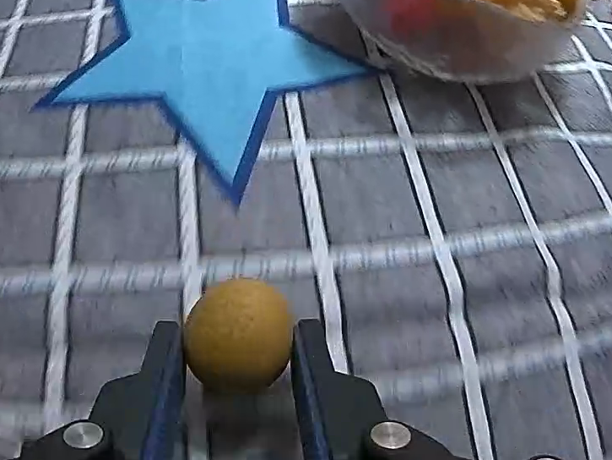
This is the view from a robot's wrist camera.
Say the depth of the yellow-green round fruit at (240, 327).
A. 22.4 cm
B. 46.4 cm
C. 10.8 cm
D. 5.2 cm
C.
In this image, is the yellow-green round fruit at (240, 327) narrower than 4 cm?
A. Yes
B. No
A.
